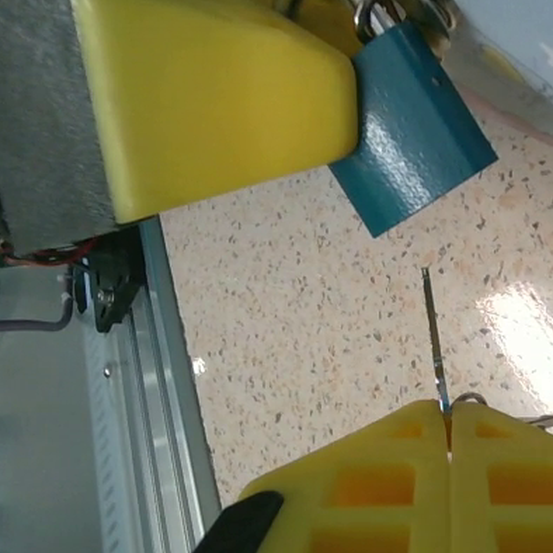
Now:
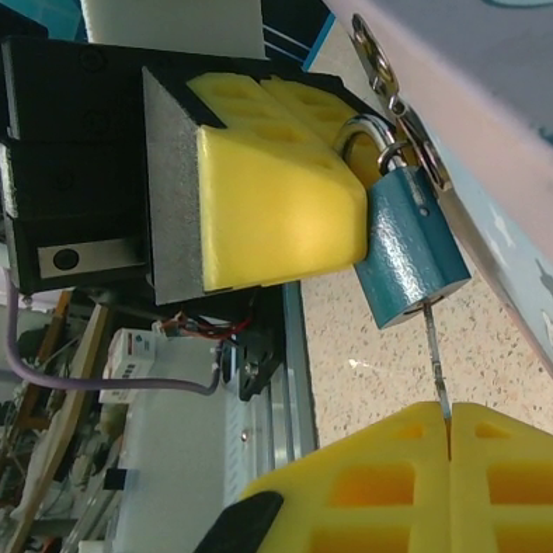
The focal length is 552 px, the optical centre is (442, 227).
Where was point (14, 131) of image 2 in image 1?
out of view
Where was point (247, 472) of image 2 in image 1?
[116, 411]
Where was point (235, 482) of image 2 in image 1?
[103, 422]
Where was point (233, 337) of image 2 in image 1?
[84, 261]
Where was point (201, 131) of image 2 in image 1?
moved
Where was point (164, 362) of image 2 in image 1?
[9, 297]
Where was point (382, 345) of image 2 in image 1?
[254, 256]
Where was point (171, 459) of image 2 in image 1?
[31, 402]
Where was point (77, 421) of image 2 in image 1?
out of view
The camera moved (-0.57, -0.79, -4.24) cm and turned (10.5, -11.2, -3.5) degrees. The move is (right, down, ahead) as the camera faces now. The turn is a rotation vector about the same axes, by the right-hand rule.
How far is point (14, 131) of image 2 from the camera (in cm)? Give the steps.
Same point in image 1: out of view, so can't triangulate
Depth ≈ 13.1 cm
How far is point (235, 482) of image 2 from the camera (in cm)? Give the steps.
Same point in image 1: (103, 422)
Lens distortion: small
Corrected for the turn = (103, 422) rotated by (-10.5, 11.2, 3.5) degrees = (204, 500)
Shift in x = 204 − 235 = -31 px
Pixels from centre = 204 − 442 = -238 px
Depth = (focal length × move right − pixels from centre × move ahead) / shift = (552 × (-0.57) − (-238) × (-4.24)) / (-31) = (-314.64 − 1009.12) / (-31) = -1323.76 / (-31) = 42.7 cm
